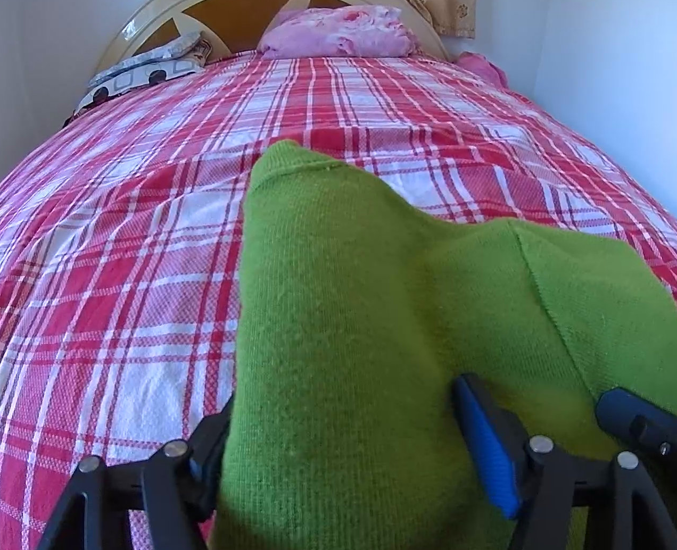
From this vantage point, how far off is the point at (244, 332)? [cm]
9.2 cm.

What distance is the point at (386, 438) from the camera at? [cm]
7.5 cm.

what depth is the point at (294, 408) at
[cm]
7.4 cm.

